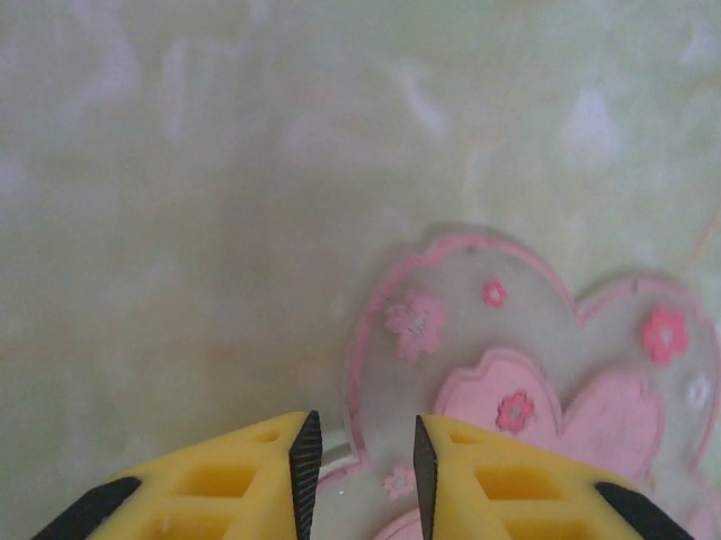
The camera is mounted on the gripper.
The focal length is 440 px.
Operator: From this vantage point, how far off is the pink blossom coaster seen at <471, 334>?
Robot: ~10.6 cm
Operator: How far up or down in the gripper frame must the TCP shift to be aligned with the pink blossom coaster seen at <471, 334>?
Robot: up by 0.7 cm
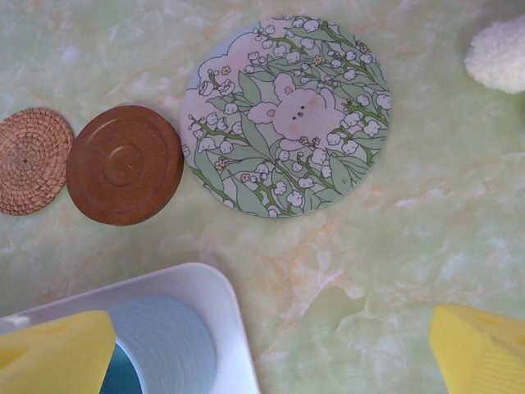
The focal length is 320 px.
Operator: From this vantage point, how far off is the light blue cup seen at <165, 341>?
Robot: ~19.4 cm
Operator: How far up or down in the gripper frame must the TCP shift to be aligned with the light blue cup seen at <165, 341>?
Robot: down by 8.9 cm
